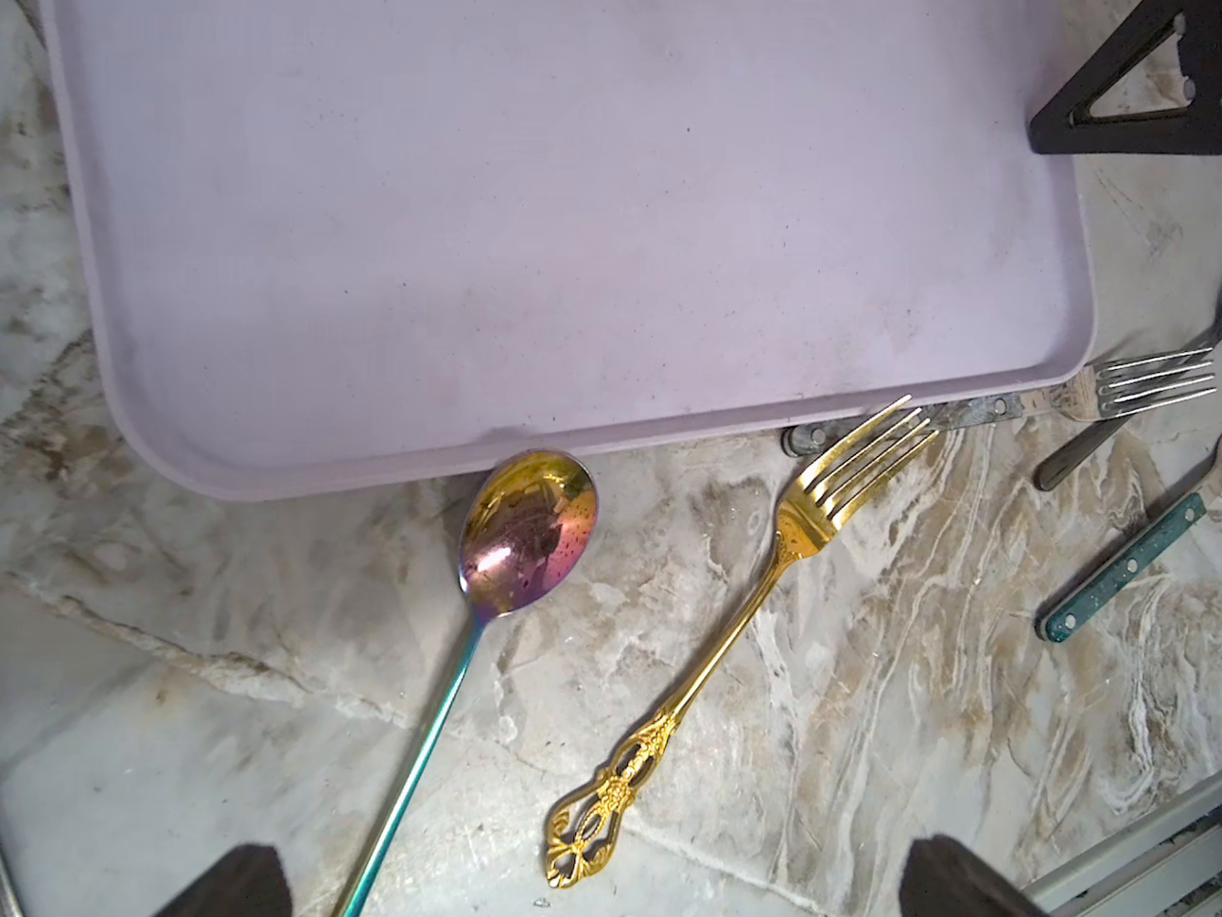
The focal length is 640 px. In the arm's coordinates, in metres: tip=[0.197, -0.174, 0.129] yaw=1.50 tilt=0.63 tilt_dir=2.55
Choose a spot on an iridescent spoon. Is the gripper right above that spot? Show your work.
Iridescent spoon: at (530, 523)
Spot straight below the gripper: (475, 700)
Error right in the picture ~ 0.012 m
Error up in the picture ~ 0.053 m
Picture right, in the arm's axes = (cos(yaw), sin(yaw)) = (cos(1.50), sin(1.50)) = (0.071, 0.997)
Picture up, in the arm's axes = (-sin(yaw), cos(yaw)) = (-0.997, 0.071)
Move = error right * picture right + error up * picture up = 0.012 * (0.071, 0.997) + 0.053 * (-0.997, 0.071) = (-0.052, 0.016) m
New position = tip + move = (0.197, -0.174) + (-0.052, 0.016) = (0.145, -0.158) m
Distance to move = sqrt((-0.052)**2 + 0.016**2) = 0.054 m
Lined up (within 0.02 m)? 0.054 >= 0.02, so no
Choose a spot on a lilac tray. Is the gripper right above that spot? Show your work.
Lilac tray: at (498, 188)
Spot straight below the gripper: (475, 700)
Error right in the picture ~ 0.005 m
Error up in the picture ~ 0.158 m
Picture right, in the arm's axes = (cos(yaw), sin(yaw)) = (cos(1.50), sin(1.50)) = (0.071, 0.997)
Picture up, in the arm's axes = (-sin(yaw), cos(yaw)) = (-0.997, 0.071)
Move = error right * picture right + error up * picture up = 0.005 * (0.071, 0.997) + 0.158 * (-0.997, 0.071) = (-0.157, 0.016) m
New position = tip + move = (0.197, -0.174) + (-0.157, 0.016) = (0.040, -0.158) m
Distance to move = sqrt((-0.157)**2 + 0.016**2) = 0.158 m
Lined up (within 0.02 m)? 0.158 >= 0.02, so no
